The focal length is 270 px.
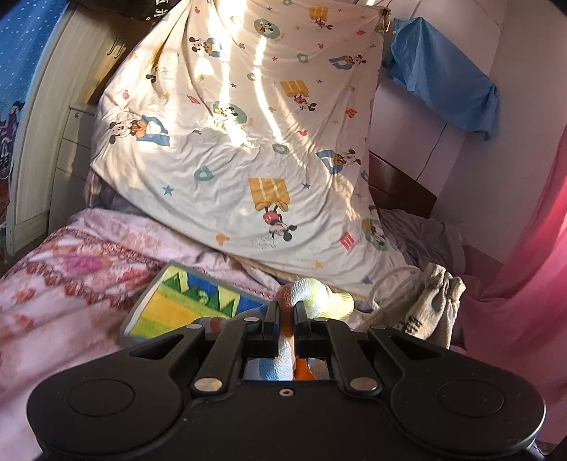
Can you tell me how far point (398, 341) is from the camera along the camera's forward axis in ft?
0.274

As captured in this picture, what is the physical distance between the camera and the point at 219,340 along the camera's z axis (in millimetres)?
84

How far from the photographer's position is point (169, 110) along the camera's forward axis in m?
0.615

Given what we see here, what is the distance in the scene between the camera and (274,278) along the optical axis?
719 mm

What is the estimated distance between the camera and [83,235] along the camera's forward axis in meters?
0.479

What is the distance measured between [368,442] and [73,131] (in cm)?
123.3

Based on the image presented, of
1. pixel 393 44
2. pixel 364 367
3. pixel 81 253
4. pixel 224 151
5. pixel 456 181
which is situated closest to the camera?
pixel 364 367

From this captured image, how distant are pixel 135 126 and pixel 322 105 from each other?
701mm

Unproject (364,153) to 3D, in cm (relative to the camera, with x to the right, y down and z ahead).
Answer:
(28.9, -34.1, 92.6)

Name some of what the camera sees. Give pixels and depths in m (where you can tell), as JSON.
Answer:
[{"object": "pink patterned blanket", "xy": [71, 283], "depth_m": 0.353}, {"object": "bag", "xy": [430, 301]}, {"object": "pink curtain", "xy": [524, 283]}, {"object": "blue cloth", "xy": [442, 84], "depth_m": 1.151}, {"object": "cartoon-print sheet", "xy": [230, 141], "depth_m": 0.706}, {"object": "colourful flat board", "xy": [187, 304], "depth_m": 0.505}]

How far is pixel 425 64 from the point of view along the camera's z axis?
3.626 ft

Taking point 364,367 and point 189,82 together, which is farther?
point 189,82

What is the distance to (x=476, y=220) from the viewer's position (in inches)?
47.07

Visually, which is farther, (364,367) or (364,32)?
(364,32)

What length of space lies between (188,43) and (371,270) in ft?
3.224

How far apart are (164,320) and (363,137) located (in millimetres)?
906

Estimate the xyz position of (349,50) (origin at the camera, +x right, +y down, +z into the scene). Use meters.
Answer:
(0.302, -0.931, 0.995)

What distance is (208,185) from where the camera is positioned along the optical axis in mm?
630
